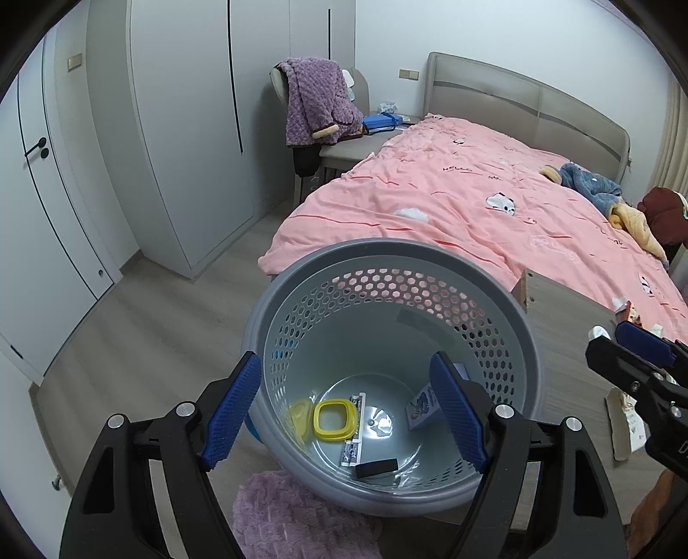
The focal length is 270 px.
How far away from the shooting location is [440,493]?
0.403 feet

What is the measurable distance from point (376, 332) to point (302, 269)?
167 mm

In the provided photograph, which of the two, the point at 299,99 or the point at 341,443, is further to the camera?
the point at 299,99

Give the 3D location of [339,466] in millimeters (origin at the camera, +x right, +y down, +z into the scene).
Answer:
(-9, 258, 337)

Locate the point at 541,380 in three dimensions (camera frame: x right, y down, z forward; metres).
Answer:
(0.166, 0.073, 0.171)

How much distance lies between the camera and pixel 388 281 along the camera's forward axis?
0.316m

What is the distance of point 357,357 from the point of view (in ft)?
1.323

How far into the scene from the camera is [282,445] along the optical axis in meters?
0.139

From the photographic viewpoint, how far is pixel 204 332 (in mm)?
964

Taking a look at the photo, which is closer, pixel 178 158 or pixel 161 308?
pixel 178 158

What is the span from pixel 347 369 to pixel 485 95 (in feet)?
7.062

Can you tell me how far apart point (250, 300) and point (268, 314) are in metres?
0.932

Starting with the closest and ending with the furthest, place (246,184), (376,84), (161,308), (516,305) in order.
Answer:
(516,305) → (161,308) → (246,184) → (376,84)

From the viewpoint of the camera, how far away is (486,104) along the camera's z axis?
1407 millimetres

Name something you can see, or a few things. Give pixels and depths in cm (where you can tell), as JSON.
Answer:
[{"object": "black block", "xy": [376, 466], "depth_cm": 32.1}, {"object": "yellow ring lid", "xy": [336, 419]}, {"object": "small white box", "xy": [424, 410], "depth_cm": 33.9}]

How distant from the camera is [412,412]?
14.93 inches

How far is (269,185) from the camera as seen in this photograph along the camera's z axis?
4.707 ft

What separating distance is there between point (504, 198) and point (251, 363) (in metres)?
0.739
